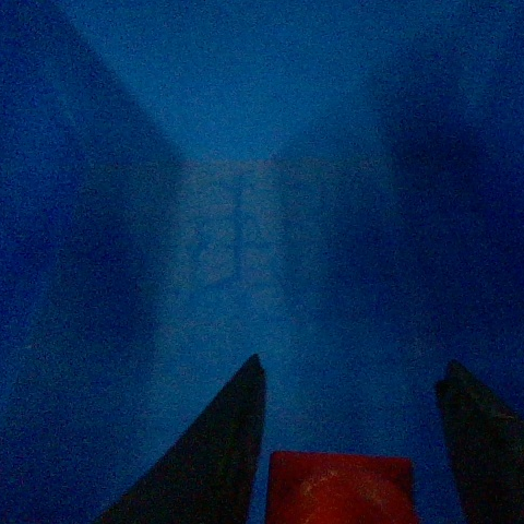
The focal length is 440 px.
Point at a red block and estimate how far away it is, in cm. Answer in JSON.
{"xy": [338, 487], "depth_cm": 7.8}
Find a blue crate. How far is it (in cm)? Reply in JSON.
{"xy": [281, 163], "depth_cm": 35.9}
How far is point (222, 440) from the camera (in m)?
0.073
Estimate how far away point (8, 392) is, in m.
0.235
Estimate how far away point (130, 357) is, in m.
0.252
